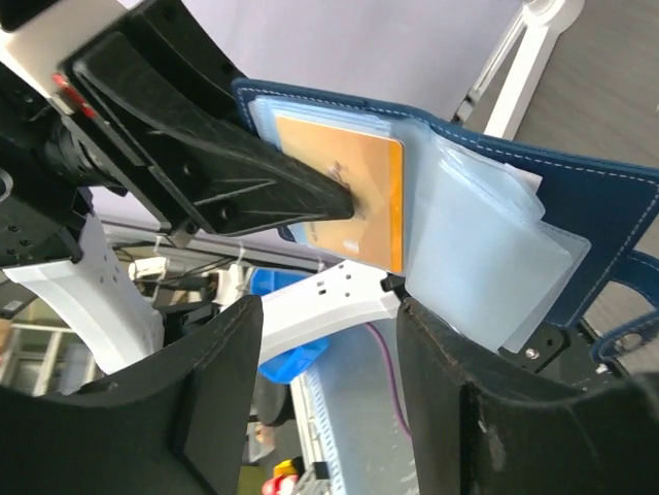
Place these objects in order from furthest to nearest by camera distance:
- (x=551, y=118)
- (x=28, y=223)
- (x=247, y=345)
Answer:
(x=551, y=118) > (x=28, y=223) > (x=247, y=345)

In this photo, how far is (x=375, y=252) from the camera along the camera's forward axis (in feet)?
0.703

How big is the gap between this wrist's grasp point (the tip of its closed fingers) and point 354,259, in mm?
80

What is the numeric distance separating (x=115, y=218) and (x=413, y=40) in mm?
498

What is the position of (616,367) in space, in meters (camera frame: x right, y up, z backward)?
(0.235, -0.098, -0.357)

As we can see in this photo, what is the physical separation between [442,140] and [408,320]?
0.215ft

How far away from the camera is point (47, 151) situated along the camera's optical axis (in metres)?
0.259

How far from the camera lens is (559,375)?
1.317 ft

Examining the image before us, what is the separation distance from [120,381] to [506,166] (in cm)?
12.2

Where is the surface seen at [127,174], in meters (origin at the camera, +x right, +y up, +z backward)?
(-0.093, 0.034, -0.207)

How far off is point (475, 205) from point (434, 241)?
0.108ft

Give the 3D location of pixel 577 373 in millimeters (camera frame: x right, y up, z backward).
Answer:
(219, -112, -387)

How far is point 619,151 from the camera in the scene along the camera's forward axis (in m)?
0.391

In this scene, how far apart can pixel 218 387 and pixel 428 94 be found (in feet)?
2.120

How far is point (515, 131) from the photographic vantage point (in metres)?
0.503

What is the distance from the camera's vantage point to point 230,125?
189 millimetres

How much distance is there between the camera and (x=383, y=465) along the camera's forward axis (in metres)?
0.615

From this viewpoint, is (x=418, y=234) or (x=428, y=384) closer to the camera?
(x=428, y=384)

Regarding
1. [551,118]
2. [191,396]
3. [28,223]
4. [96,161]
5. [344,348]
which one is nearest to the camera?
[191,396]

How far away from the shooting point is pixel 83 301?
0.353 metres

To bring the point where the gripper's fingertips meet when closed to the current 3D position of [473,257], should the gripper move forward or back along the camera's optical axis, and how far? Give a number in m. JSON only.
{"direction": "forward", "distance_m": 0.022}

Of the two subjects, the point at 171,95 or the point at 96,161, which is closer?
the point at 171,95

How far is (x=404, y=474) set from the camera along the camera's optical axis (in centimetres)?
57.1

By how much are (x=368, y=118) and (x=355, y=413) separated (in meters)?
0.635

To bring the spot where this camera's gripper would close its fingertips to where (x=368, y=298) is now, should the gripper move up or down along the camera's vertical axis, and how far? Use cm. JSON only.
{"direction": "down", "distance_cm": 2.7}

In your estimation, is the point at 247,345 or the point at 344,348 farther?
the point at 344,348

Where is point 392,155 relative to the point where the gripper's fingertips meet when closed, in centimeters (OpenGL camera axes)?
(2.4, 5.4, -1.6)
